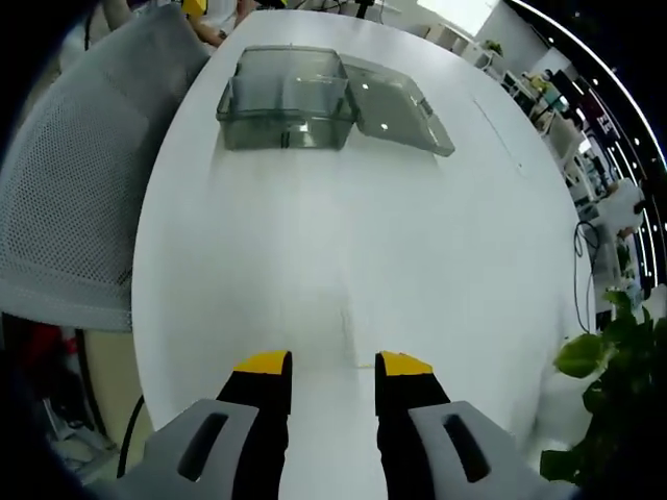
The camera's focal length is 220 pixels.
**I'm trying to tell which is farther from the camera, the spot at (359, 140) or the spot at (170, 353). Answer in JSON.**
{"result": "spot at (359, 140)"}

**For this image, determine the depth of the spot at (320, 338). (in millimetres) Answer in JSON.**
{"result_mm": 144}

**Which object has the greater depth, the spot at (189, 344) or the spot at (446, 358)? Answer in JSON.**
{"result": "spot at (446, 358)"}

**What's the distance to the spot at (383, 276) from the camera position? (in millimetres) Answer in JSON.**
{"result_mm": 167}

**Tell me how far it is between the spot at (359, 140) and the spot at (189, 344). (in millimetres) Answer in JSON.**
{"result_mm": 236}

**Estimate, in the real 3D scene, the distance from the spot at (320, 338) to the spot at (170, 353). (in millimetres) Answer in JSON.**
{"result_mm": 113}

